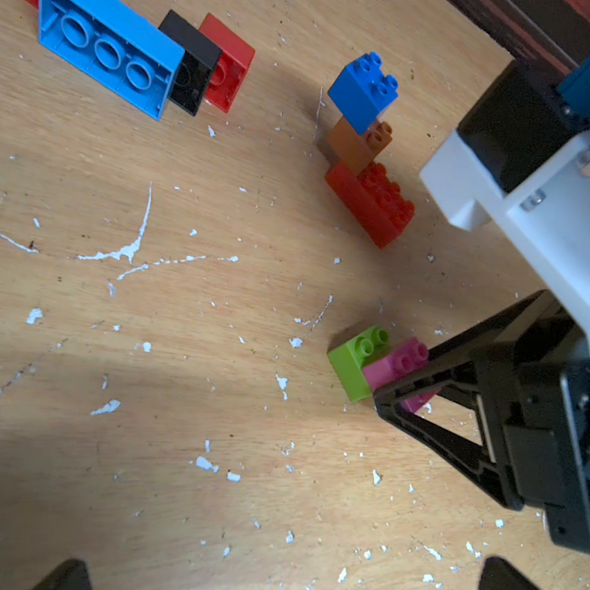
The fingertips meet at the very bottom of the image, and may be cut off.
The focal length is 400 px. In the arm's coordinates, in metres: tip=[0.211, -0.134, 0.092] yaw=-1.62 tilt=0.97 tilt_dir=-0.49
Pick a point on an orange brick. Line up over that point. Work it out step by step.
Orange brick: at (358, 142)
Spot straight below the gripper: (164, 553)
Offset right in the image ≈ 0.092 m
Offset up in the image ≈ 0.223 m
Image right, in the arm's axes = (cos(yaw), sin(yaw)) = (cos(-1.62), sin(-1.62)) = (-0.049, -0.999)
Image up, in the arm's axes = (-sin(yaw), cos(yaw)) = (0.999, -0.049)
Move = offset right × image right + offset up × image up = 0.092 × (-0.049, -0.999) + 0.223 × (0.999, -0.049) = (0.218, -0.103) m
Goal = tip + move = (0.211, -0.134) + (0.218, -0.103) = (0.429, -0.237) m
Distance to move = √(0.218² + (-0.103)²) = 0.241 m
Lined up before moving (within 0.02 m)? 0.241 ≥ 0.02, so no
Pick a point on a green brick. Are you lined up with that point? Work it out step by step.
Green brick: at (358, 360)
Spot straight below the gripper: (164, 553)
Offset right in the image ≈ 0.093 m
Offset up in the image ≈ 0.089 m
Image right, in the arm's axes = (cos(yaw), sin(yaw)) = (cos(-1.62), sin(-1.62)) = (-0.049, -0.999)
Image up, in the arm's axes = (-sin(yaw), cos(yaw)) = (0.999, -0.049)
Move = offset right × image right + offset up × image up = 0.093 × (-0.049, -0.999) + 0.089 × (0.999, -0.049) = (0.084, -0.097) m
Goal = tip + move = (0.211, -0.134) + (0.084, -0.097) = (0.295, -0.231) m
Distance to move = √(0.084² + (-0.097)²) = 0.128 m
Lined up (within 0.02 m)? 0.128 ≥ 0.02, so no
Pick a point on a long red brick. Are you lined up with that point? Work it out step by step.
Long red brick: at (371, 204)
Spot straight below the gripper: (164, 553)
Offset right in the image ≈ 0.118 m
Offset up in the image ≈ 0.201 m
Image right, in the arm's axes = (cos(yaw), sin(yaw)) = (cos(-1.62), sin(-1.62)) = (-0.049, -0.999)
Image up, in the arm's axes = (-sin(yaw), cos(yaw)) = (0.999, -0.049)
Move = offset right × image right + offset up × image up = 0.118 × (-0.049, -0.999) + 0.201 × (0.999, -0.049) = (0.195, -0.128) m
Goal = tip + move = (0.211, -0.134) + (0.195, -0.128) = (0.406, -0.262) m
Distance to move = √(0.195² + (-0.128)²) = 0.233 m
Lined up (within 0.02 m)? 0.233 ≥ 0.02, so no
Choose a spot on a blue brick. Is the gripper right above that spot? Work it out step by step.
Blue brick: at (364, 88)
Spot straight below the gripper: (164, 553)
Offset right in the image ≈ 0.078 m
Offset up in the image ≈ 0.233 m
Image right, in the arm's axes = (cos(yaw), sin(yaw)) = (cos(-1.62), sin(-1.62)) = (-0.049, -0.999)
Image up, in the arm's axes = (-sin(yaw), cos(yaw)) = (0.999, -0.049)
Move = offset right × image right + offset up × image up = 0.078 × (-0.049, -0.999) + 0.233 × (0.999, -0.049) = (0.229, -0.089) m
Goal = tip + move = (0.211, -0.134) + (0.229, -0.089) = (0.440, -0.223) m
Distance to move = √(0.229² + (-0.089)²) = 0.246 m
Lined up (within 0.02 m)? 0.246 ≥ 0.02, so no
